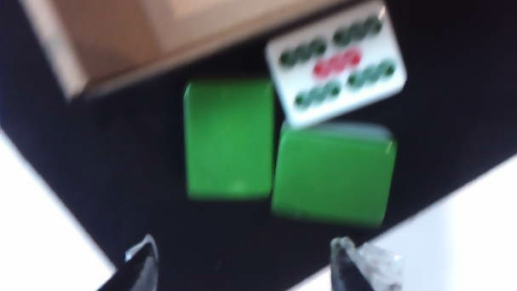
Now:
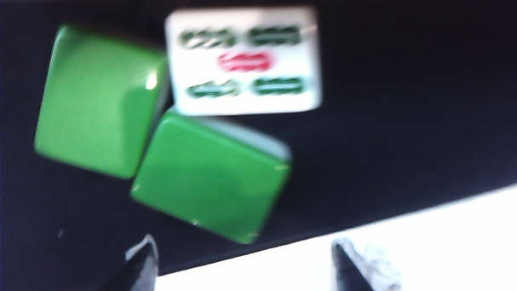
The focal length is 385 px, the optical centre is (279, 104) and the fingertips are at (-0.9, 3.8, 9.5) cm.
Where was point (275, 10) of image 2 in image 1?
[351, 10]
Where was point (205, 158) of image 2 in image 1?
[324, 159]
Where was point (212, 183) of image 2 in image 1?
[335, 180]
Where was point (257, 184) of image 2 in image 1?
[373, 171]
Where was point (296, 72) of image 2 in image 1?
[381, 58]
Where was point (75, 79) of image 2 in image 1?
[206, 126]
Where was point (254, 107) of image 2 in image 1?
[352, 102]
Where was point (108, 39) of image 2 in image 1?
[222, 84]
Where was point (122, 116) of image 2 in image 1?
[249, 144]
